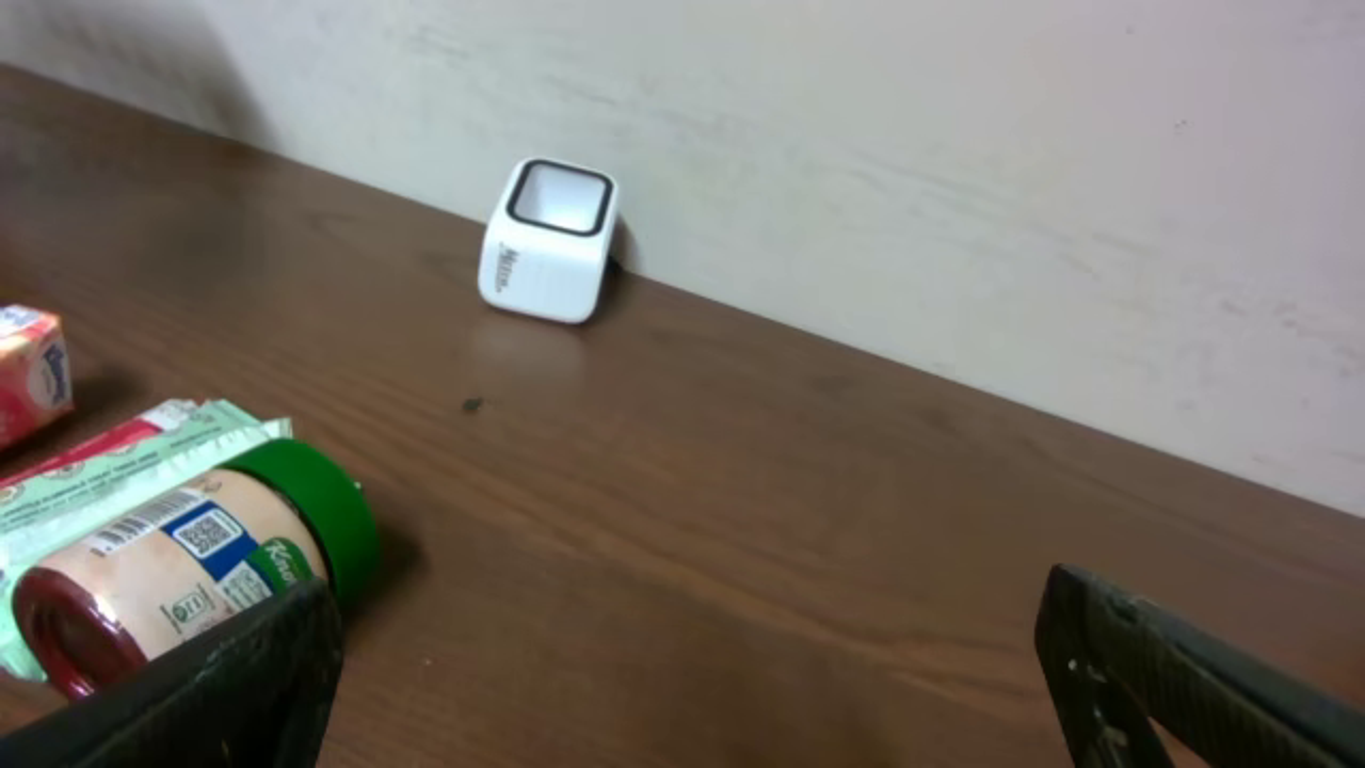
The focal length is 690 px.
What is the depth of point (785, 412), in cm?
48.0
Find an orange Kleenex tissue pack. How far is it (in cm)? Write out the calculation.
Location: (35, 365)
Edges: (36, 310), (36, 429)
Size in the image = 429 − 310 = 119 px
Real size ≈ 5.2 cm
Distance = focal length × real size ÷ size in the image = 690 × 5.2 ÷ 119 = 30.2 cm
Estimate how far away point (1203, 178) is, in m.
0.487
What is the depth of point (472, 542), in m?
0.315
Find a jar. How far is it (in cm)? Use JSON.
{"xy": [263, 525], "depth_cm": 22.1}
